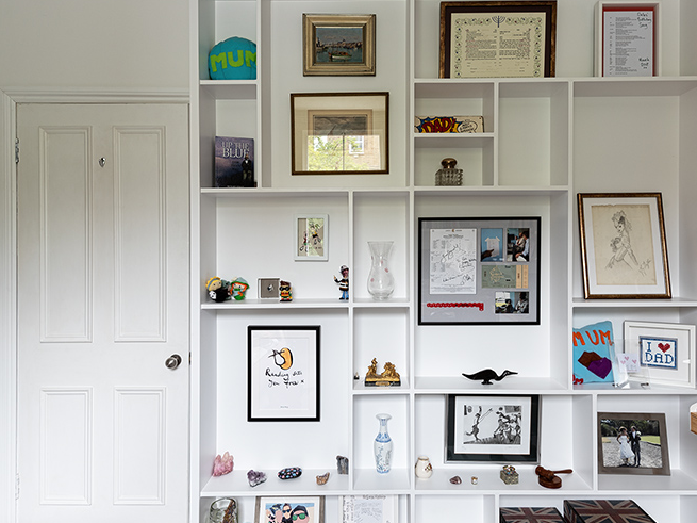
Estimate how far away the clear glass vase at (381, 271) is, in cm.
227.0
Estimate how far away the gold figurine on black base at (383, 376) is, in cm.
226.2
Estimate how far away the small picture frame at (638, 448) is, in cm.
235.2
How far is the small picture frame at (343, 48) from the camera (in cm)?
237.3
